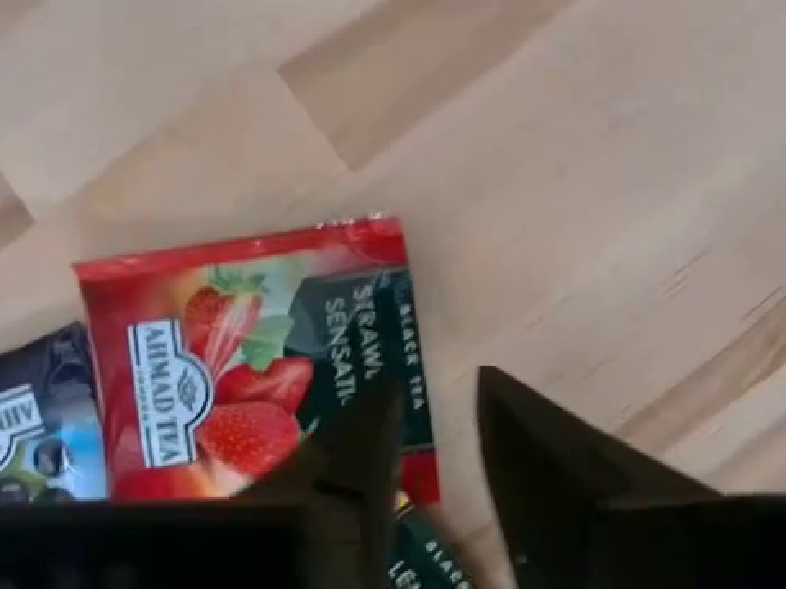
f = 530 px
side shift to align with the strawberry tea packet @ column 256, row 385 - left 4 cm
